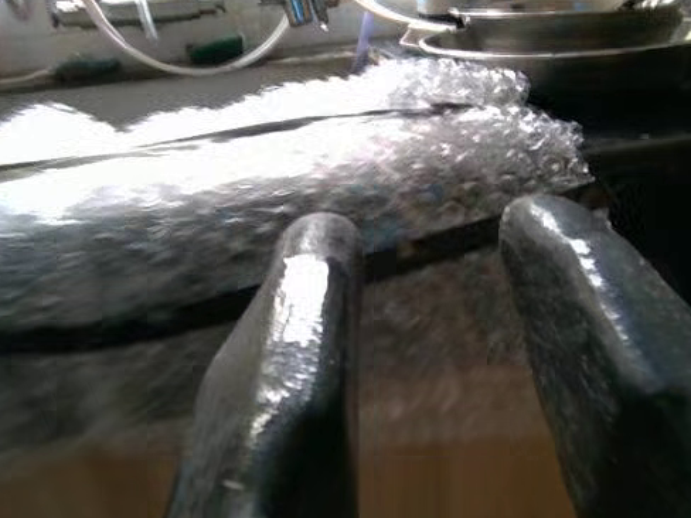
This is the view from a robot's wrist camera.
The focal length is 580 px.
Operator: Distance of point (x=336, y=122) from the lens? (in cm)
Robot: 23.7 centimeters.
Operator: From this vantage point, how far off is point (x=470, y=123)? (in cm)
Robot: 23.5 centimeters.
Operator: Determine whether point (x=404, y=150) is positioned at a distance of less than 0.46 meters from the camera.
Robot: Yes.
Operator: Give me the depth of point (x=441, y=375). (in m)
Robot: 0.240 meters.
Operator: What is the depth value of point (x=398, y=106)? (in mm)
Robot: 249 millimeters.
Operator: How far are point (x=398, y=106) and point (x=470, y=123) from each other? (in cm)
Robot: 3.4 centimeters.
